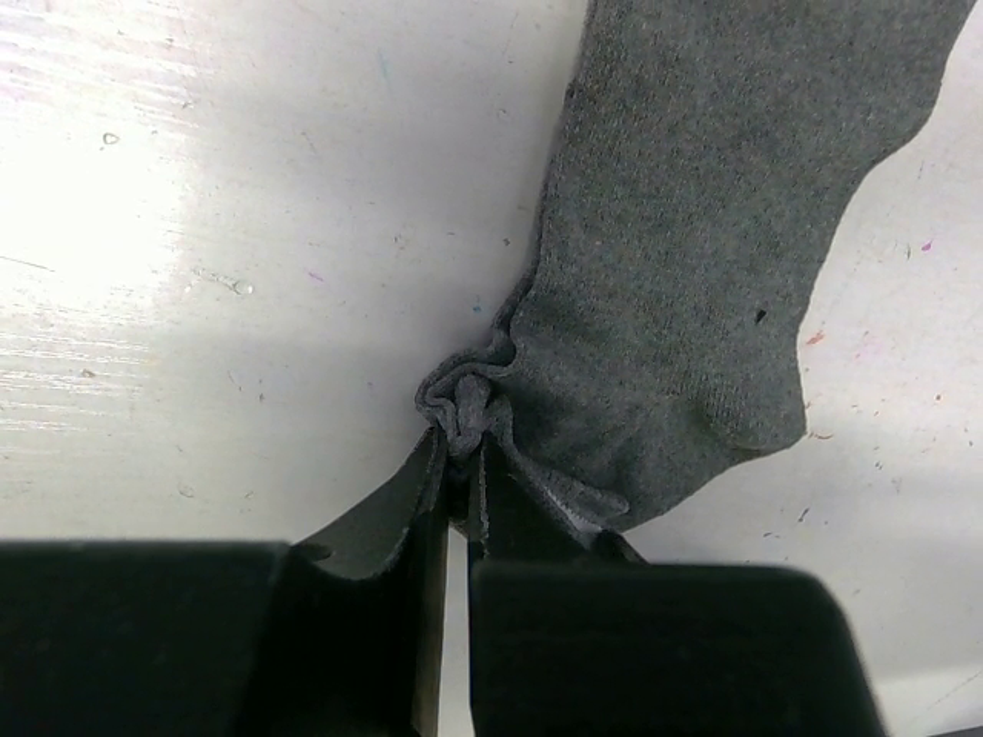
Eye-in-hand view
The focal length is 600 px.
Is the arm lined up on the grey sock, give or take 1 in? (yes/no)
No.
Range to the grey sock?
5.4 in.
